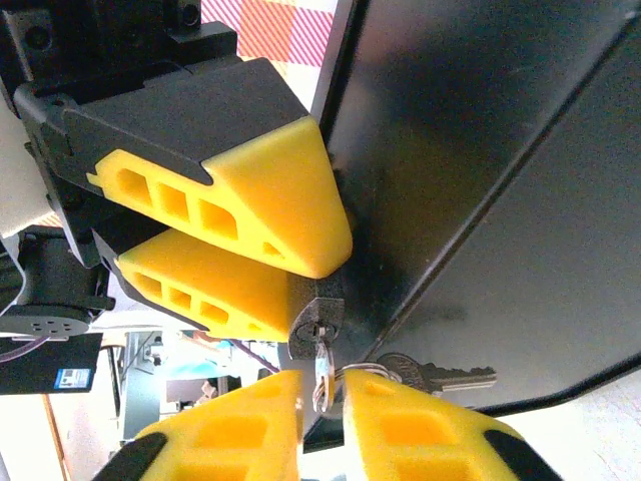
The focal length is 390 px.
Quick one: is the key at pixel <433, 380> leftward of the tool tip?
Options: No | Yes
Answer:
No
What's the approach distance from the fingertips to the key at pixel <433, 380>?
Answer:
14mm
